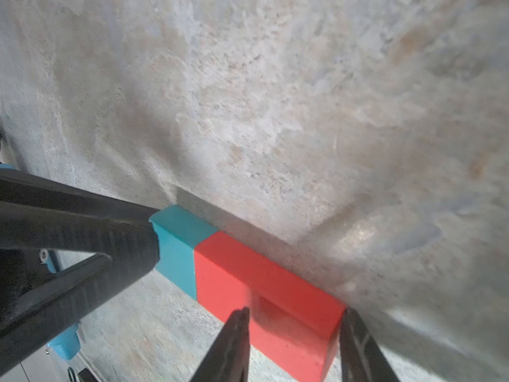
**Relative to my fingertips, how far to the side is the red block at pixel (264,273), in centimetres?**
left: 1.2 cm

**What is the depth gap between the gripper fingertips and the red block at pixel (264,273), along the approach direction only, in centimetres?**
1.3 cm

